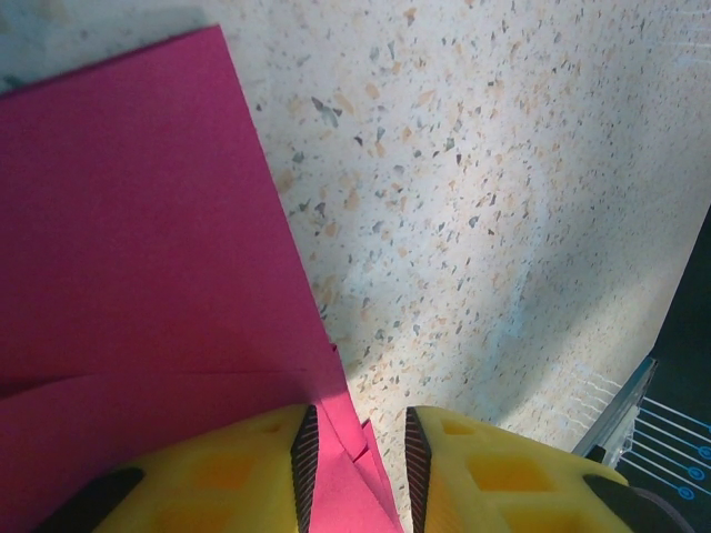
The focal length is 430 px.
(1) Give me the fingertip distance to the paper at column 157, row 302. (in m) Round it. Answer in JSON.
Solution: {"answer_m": 0.05}
